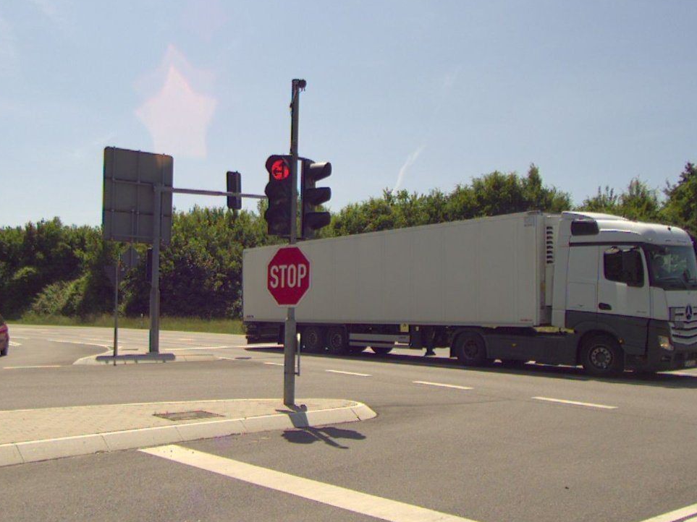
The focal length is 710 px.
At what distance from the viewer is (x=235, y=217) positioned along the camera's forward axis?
6518 centimetres

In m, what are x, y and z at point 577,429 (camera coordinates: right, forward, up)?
(2.91, 9.83, -2.11)

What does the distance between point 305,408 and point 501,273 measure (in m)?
11.3

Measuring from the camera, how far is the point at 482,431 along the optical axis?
936 centimetres

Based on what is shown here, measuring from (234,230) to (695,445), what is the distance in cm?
5820

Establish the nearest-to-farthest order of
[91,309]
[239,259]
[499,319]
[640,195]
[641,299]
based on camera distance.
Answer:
[641,299] < [499,319] < [239,259] < [640,195] < [91,309]

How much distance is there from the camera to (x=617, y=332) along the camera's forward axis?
18.0 meters

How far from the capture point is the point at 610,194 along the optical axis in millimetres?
61704

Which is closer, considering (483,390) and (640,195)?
(483,390)

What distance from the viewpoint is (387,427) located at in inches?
364

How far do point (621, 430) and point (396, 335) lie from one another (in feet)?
43.2

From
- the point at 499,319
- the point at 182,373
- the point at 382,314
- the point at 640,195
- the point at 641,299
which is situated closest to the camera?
the point at 182,373

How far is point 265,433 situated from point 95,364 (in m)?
10.3

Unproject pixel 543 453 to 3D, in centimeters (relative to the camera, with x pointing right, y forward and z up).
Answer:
(199, 784, -195)

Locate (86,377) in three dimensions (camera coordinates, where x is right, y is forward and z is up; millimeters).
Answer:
(-5306, 13750, -2258)

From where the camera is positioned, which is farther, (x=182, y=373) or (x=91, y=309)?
(x=91, y=309)

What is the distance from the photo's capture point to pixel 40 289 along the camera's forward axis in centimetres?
7337

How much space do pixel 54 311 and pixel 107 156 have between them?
50160 millimetres

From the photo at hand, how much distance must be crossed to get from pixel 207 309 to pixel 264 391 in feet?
155

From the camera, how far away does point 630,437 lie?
9170mm

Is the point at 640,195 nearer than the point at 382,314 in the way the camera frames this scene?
No

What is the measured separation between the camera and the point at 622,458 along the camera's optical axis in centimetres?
794

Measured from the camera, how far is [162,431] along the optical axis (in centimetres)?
792
